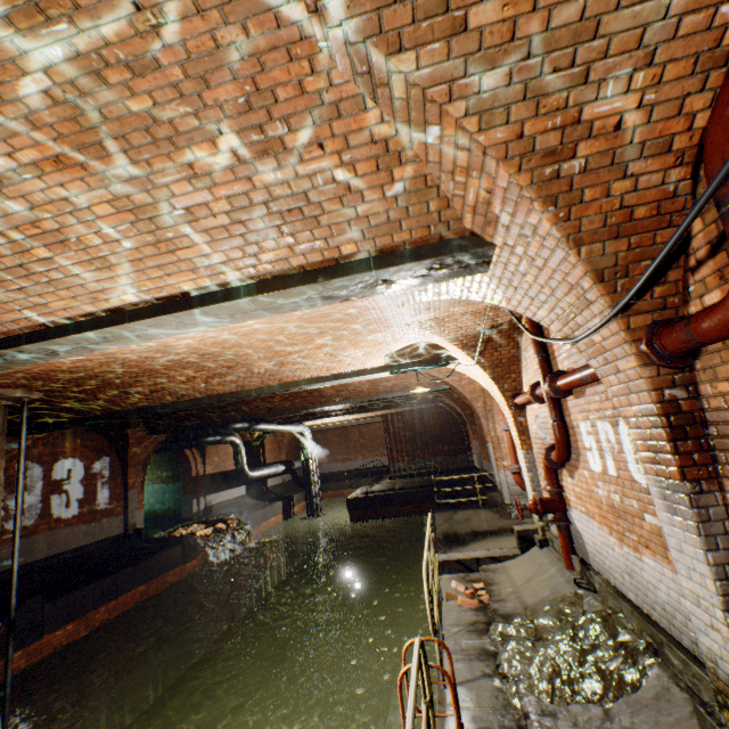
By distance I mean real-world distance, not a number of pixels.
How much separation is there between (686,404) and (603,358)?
2.14 ft

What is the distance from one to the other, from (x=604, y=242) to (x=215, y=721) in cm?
1631

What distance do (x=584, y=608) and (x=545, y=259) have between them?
4611 mm

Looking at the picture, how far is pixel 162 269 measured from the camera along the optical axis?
10.5 feet

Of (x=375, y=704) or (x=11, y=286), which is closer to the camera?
(x=11, y=286)

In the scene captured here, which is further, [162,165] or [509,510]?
[509,510]

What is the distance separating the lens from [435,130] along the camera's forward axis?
7.16 ft

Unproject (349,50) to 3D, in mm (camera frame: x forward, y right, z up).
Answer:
(1810, -76, 1558)

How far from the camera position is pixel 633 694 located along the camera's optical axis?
3.29 meters

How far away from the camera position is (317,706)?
11.7 meters

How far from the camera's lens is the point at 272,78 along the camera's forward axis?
1914 millimetres

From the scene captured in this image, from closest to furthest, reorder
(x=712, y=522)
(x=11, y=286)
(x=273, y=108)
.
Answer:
1. (x=273, y=108)
2. (x=712, y=522)
3. (x=11, y=286)

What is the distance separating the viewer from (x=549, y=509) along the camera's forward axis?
5.88m

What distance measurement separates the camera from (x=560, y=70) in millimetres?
1897

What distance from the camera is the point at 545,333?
5.44 meters

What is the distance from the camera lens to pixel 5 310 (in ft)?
11.5

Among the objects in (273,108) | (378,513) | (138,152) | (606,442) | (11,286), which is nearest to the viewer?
(273,108)

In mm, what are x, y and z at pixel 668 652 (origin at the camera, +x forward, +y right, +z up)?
(3336, 2778, -2632)

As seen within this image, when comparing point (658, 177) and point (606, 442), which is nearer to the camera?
point (658, 177)

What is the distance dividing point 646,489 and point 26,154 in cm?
538

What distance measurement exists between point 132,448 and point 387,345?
1253 centimetres

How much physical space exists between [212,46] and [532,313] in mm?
3294

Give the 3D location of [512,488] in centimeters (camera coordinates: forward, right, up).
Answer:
(1120, 453, -380)
